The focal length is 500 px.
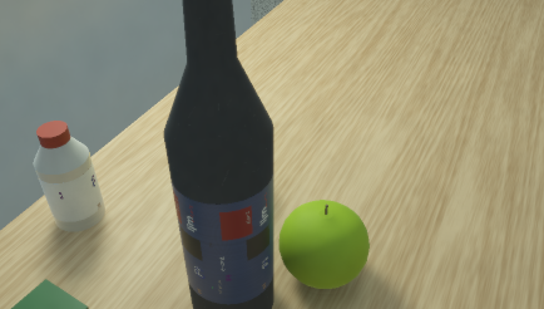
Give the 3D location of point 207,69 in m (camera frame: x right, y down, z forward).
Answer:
(-0.039, -0.051, 0.300)

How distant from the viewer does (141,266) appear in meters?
0.483

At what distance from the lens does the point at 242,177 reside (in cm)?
32.8

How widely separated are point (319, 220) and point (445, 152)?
26.7 cm

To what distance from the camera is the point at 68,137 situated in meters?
0.478

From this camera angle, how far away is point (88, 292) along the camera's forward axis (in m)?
0.458

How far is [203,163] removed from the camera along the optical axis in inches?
12.43

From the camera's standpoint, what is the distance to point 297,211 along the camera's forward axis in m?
0.450

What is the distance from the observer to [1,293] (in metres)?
0.455

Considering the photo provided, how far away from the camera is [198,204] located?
0.339 m

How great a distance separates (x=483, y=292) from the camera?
465 millimetres

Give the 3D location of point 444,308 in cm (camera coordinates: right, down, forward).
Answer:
(14.9, 13.5, 45.0)

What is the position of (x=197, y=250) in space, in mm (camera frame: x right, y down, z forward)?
(-57, 72, 371)
